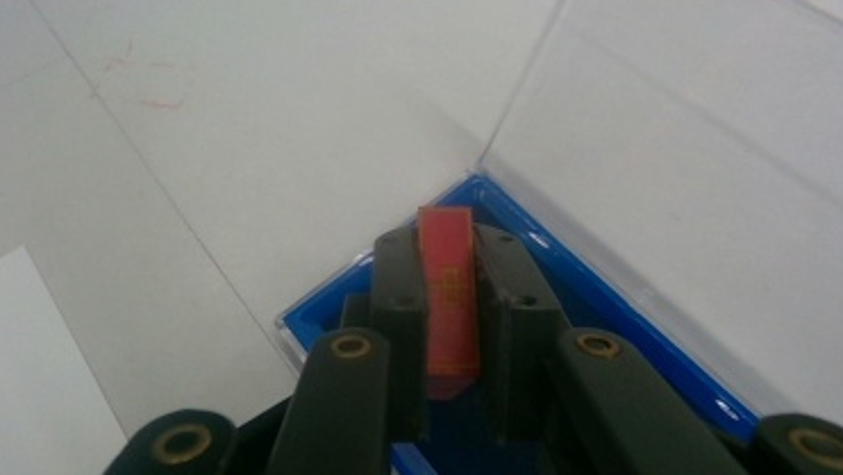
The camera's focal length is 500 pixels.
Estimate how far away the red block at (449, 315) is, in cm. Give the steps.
Real size: about 4.0 cm
Edge pixels: (444, 206), (454, 397)
Apparent size = sqrt((454 - 444)^2 + (397 - 206)^2) = 191 px
Distance = focal length * real size / apparent size = 500 * 4.0 / 191 = 10.5 cm
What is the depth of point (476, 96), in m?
0.208
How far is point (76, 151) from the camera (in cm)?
20.2
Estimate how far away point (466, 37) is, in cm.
22.3
